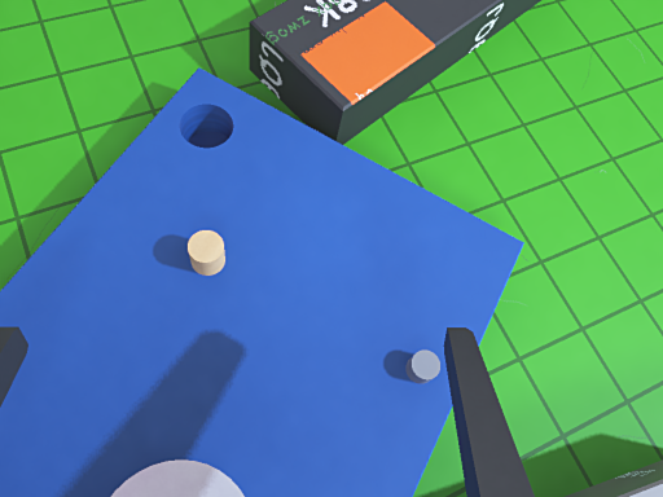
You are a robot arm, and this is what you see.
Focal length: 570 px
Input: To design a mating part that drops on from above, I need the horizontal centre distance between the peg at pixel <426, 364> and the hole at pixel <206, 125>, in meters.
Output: 0.102
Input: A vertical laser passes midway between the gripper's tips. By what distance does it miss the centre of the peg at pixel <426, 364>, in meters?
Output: 0.051
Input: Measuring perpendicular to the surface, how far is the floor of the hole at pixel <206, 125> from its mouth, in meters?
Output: 0.015
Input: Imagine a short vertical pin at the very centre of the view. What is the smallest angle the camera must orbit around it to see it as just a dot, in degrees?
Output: 25
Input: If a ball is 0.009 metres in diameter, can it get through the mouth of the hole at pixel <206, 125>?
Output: Yes.
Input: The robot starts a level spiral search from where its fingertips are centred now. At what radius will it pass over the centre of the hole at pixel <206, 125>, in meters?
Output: 0.081
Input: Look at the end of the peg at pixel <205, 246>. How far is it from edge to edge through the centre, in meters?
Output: 0.010
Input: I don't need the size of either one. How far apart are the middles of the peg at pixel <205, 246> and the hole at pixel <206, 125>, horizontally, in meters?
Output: 0.047
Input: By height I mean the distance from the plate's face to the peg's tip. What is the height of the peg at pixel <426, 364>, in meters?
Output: 0.006
